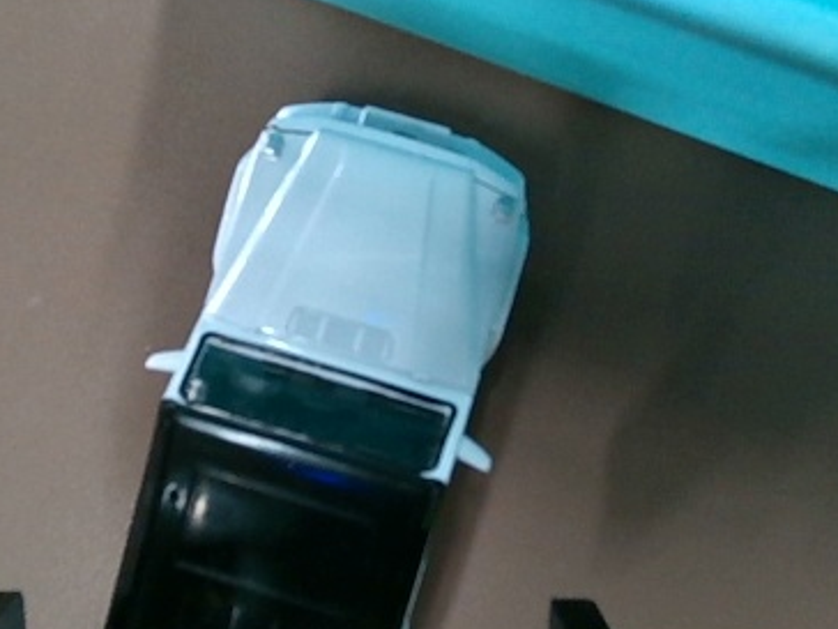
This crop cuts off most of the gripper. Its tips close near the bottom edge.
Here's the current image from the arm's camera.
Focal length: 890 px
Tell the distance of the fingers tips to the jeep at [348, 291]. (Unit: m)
Around 0.064 meters, I'd say.

